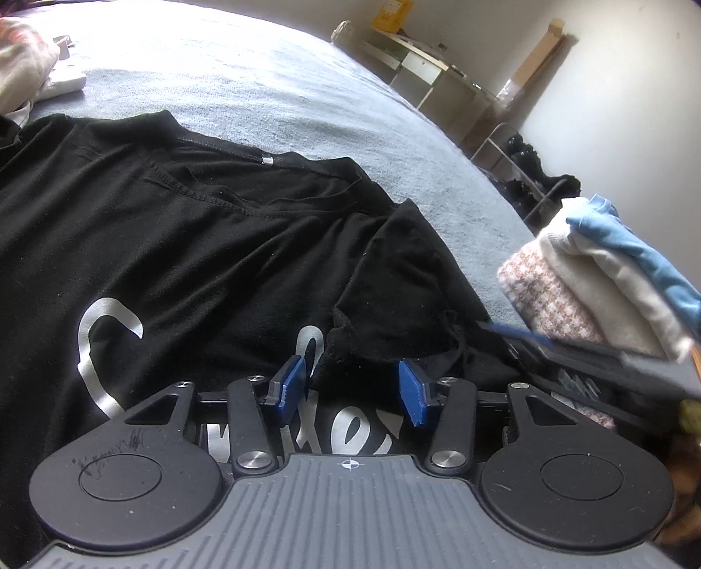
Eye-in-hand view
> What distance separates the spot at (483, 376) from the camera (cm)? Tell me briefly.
In camera coordinates, the spot at (483, 376) has a depth of 19.2 centimeters.
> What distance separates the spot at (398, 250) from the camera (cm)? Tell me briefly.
In camera coordinates, the spot at (398, 250) has a depth of 24.0 centimeters.
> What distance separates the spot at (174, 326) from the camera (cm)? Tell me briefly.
In camera coordinates, the spot at (174, 326) has a depth of 12.9 centimeters.
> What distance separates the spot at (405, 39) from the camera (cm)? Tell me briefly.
In camera coordinates, the spot at (405, 39) has a depth of 141.4 centimeters.
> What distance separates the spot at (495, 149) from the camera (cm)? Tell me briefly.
In camera coordinates, the spot at (495, 149) has a depth of 135.8 centimeters.
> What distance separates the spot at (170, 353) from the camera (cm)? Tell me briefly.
In camera coordinates, the spot at (170, 353) has a depth of 12.1 centimeters.
